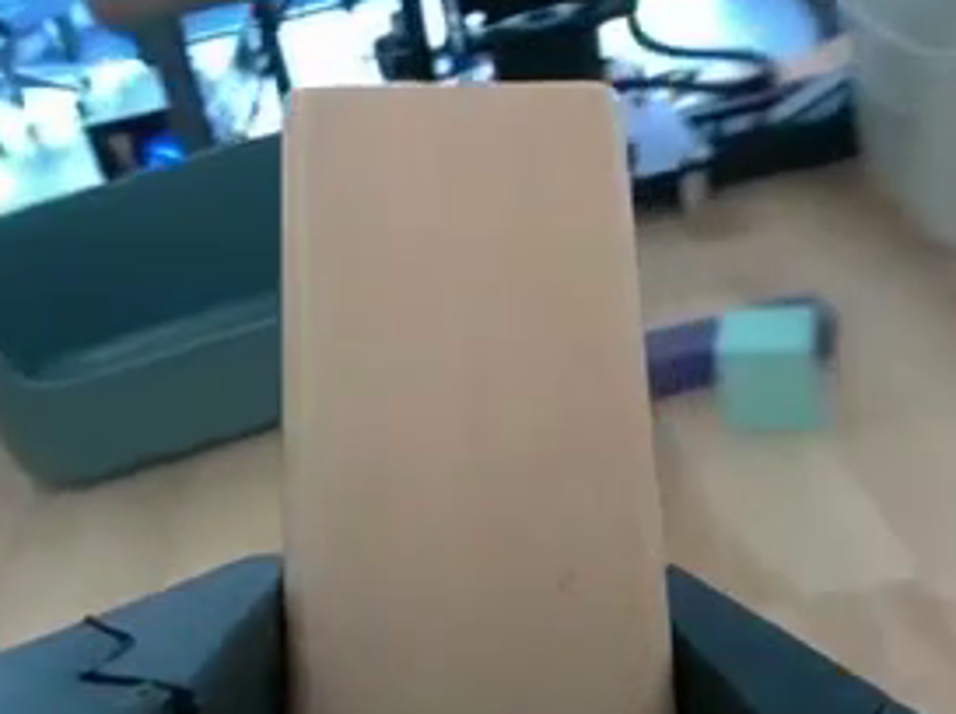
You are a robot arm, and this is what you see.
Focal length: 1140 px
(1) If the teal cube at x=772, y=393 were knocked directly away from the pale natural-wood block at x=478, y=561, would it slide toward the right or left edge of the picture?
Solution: right
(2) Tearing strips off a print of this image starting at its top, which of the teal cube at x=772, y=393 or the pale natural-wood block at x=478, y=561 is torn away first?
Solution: the teal cube
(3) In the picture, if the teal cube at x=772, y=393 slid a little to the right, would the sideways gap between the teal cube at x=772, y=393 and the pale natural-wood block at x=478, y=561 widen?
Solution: yes
